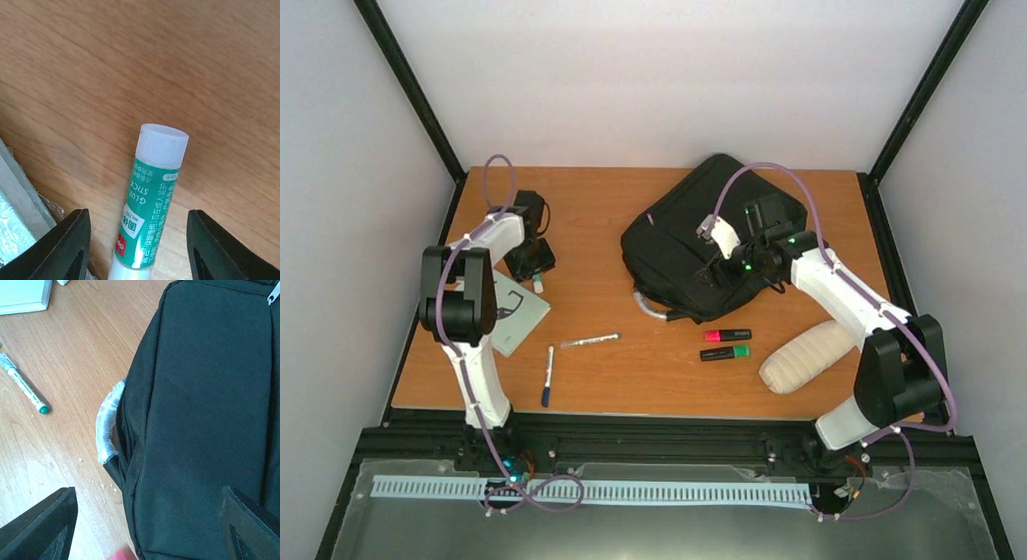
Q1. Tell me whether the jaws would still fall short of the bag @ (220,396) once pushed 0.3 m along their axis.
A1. No.

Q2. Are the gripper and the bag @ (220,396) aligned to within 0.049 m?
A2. No.

